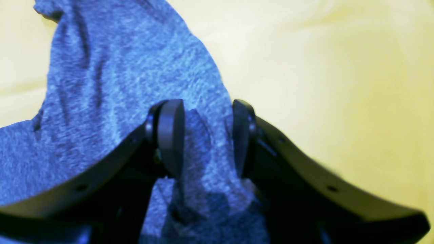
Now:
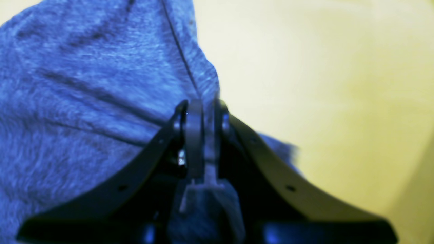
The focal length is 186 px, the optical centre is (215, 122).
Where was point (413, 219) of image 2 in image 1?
out of view
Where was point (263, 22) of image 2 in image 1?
[237, 80]
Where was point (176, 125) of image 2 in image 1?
on the gripper
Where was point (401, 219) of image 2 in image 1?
out of view
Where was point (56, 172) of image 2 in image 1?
out of view
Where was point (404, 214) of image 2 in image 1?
out of view
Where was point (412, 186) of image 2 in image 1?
out of view
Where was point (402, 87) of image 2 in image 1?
out of view
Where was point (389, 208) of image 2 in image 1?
out of view
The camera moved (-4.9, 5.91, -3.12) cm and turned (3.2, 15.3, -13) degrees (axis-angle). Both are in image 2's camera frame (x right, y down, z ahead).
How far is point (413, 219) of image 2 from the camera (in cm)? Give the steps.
Match in image 1: out of view, so can't triangulate
Estimated depth: about 12.6 cm
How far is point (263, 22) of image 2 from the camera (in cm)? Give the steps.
Match in image 1: (237, 80)
Lens distortion: small
With the camera's turn undone = (237, 80) rotated by (-3.2, -15.3, 13) degrees = (195, 91)
Shift in y = 91 - 22 = 69 px
Pixels from centre = 91 - 122 = -31 px
Depth = (focal length * move down - pixels from centre * move ahead) / shift = (186 * 5.91 - (-31) * (-3.12)) / 69 = (1099.26 - 96.72) / 69 = 1002.54 / 69 = 14.5 cm
